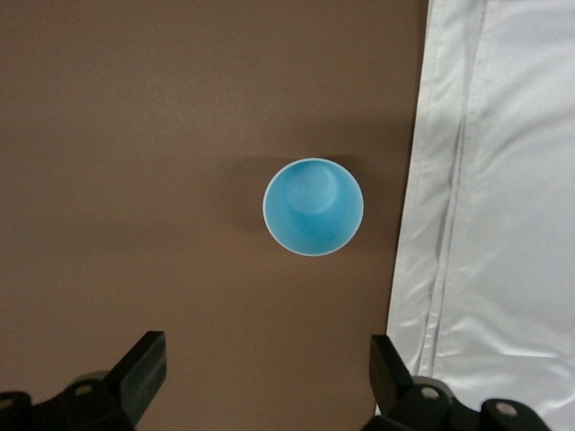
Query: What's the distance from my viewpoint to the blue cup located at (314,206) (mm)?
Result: Roughly 348 millimetres from the viewpoint.
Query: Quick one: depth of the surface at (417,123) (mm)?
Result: Roughly 322 millimetres from the viewpoint.
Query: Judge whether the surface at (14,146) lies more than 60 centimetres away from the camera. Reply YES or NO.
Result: NO.
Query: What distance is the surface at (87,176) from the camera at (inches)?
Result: Maybe 13.7 inches.
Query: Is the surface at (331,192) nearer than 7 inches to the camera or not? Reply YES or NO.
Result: NO.
